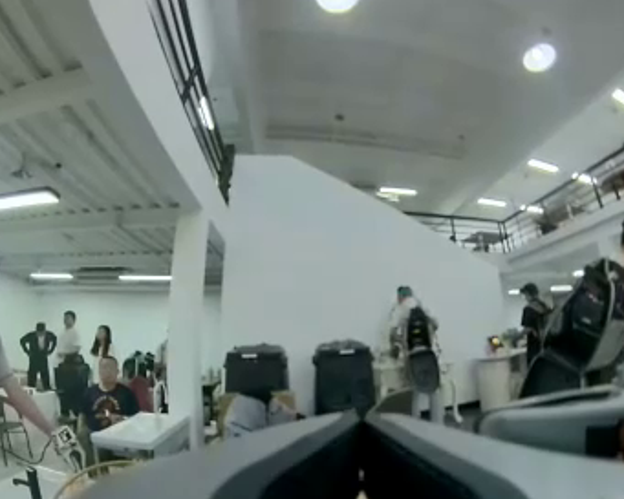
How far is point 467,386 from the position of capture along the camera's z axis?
299.1 centimetres

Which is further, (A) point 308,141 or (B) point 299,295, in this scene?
(A) point 308,141

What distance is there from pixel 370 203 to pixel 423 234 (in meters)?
0.886

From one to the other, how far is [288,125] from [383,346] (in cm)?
549.4

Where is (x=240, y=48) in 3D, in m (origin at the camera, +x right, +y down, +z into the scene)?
(-1.117, -2.978, 3.662)

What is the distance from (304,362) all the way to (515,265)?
199.26 inches

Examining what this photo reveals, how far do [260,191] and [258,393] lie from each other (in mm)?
2681

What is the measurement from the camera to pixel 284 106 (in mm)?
5910

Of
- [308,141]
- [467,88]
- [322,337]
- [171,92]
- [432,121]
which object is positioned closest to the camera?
[171,92]

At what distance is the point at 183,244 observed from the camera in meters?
2.501

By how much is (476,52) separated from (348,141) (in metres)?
3.588

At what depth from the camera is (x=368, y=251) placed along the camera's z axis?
3.564m

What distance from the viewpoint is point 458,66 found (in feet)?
14.547

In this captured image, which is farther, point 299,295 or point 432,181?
point 432,181

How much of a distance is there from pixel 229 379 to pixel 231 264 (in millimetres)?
1484

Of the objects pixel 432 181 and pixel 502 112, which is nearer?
pixel 502 112

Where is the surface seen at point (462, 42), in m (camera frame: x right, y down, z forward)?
(2.539, -3.829, 3.944)

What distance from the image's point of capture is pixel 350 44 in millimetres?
4397

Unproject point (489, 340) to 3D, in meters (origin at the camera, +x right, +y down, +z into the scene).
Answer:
(2.470, 1.262, 3.225)

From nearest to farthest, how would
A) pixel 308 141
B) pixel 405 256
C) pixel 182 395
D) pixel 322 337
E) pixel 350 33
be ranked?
pixel 182 395
pixel 322 337
pixel 405 256
pixel 350 33
pixel 308 141

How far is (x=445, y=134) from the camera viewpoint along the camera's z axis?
20.322 ft

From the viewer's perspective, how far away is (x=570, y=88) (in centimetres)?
395.0

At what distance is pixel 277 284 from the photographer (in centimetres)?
331.6
